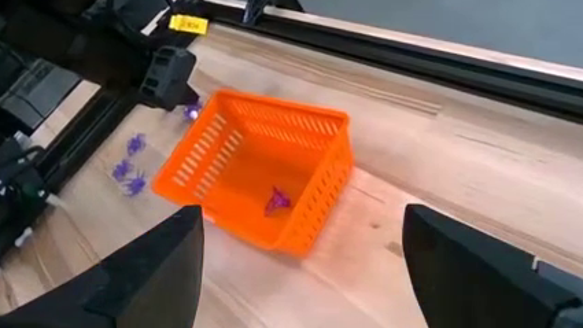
1. Can you say whether the basket near (x=264, y=144) must move left to come in line with the gripper, which is not moving?
(a) No (b) Yes
(a) No
2. Direction in the image for moving the basket near (x=264, y=144) to the tiny purple trinket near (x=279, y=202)? Choose up or down.
(a) down (b) up
(a) down
